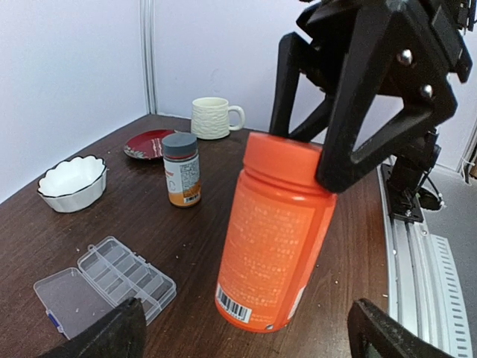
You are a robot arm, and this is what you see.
On the image's horizontal axis, does the orange bottle fall left or right of the white bowl at (65,197)? -> right
From the camera's point of view, does the orange bottle need to move closer or farther to get to the white bowl at (65,197)? -> farther
